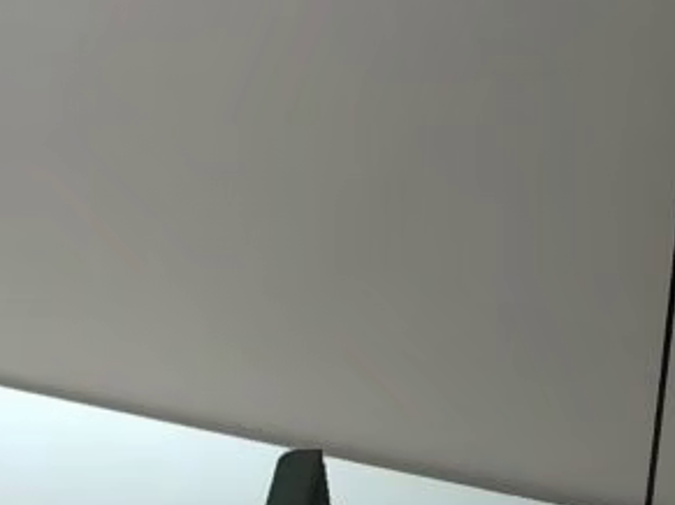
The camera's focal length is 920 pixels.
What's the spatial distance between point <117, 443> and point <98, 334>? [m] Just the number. 0.083
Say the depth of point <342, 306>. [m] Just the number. 0.590
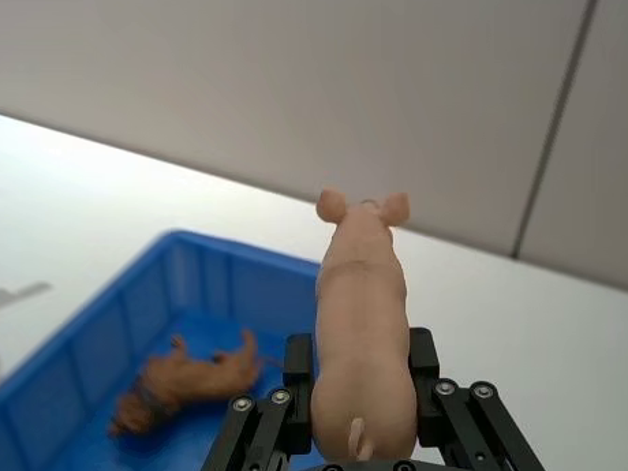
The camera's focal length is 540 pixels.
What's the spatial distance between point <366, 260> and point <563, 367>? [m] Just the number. 0.307
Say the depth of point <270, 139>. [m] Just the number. 0.558
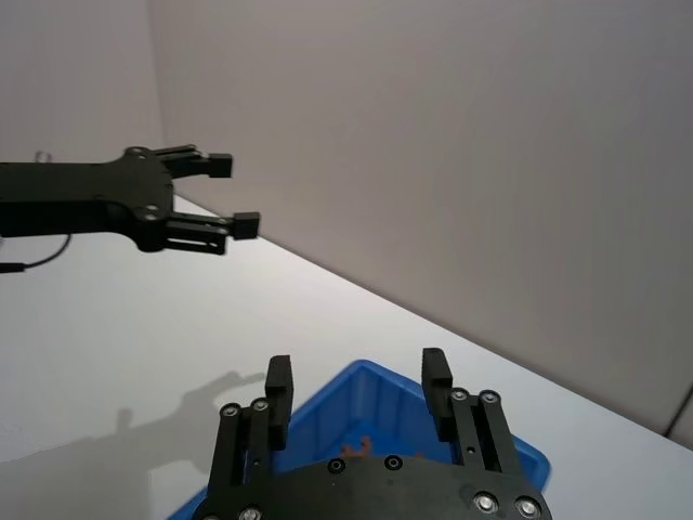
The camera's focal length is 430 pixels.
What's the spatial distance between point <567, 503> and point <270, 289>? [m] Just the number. 0.426
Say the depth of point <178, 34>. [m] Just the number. 0.737
